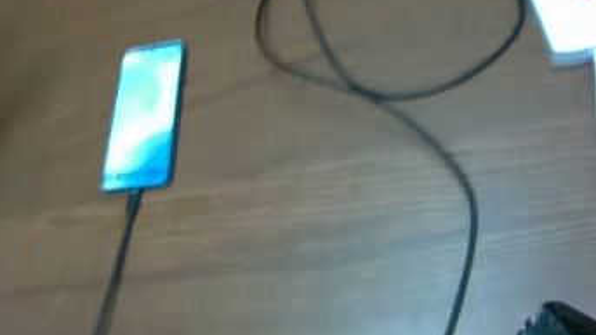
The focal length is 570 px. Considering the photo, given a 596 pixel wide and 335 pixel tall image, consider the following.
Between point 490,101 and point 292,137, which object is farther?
point 292,137

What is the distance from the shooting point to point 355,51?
523 millimetres

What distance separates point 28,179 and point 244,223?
25.5cm

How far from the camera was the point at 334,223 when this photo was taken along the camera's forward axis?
1.539ft

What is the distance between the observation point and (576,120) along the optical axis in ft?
1.460

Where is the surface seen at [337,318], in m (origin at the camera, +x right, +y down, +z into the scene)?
(0.029, 0.114, 0.441)

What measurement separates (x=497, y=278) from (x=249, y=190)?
0.692ft

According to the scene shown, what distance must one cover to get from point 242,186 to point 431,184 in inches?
6.40

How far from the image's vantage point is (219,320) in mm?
466

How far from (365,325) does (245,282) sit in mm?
103

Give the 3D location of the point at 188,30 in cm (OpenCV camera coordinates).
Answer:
(-11.8, -14.8, 59.2)

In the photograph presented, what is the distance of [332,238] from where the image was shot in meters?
0.465

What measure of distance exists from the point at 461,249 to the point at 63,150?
40.4cm

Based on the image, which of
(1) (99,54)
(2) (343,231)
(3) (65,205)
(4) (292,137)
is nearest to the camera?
(2) (343,231)

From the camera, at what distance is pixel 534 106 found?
457mm

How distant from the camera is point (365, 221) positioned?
46.3 cm

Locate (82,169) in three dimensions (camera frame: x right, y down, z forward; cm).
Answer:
(-22.0, 0.2, 56.3)

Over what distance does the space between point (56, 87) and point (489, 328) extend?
499mm

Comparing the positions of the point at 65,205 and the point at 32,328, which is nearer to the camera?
the point at 32,328

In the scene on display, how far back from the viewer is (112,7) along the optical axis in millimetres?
640

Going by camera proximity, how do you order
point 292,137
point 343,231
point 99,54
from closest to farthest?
point 343,231 → point 292,137 → point 99,54

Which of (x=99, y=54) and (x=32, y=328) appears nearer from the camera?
(x=32, y=328)

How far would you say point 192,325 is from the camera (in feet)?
1.548
